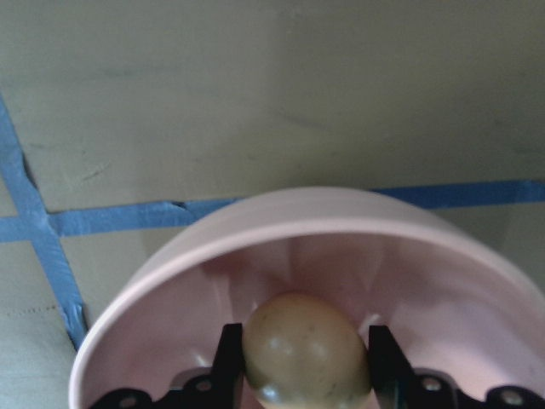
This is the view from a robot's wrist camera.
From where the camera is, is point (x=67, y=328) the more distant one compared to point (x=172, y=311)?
yes
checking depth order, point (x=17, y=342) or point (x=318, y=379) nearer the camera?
point (x=318, y=379)
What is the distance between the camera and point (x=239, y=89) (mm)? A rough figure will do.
~120 millimeters
